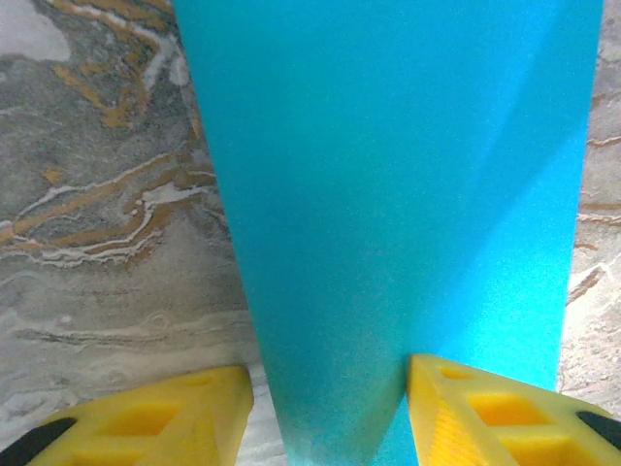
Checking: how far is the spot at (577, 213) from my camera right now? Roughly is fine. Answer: 10 cm, roughly.
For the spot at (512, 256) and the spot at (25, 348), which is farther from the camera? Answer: The more distant is the spot at (512, 256).
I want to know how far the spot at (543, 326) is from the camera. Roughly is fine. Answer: 11 cm, roughly.
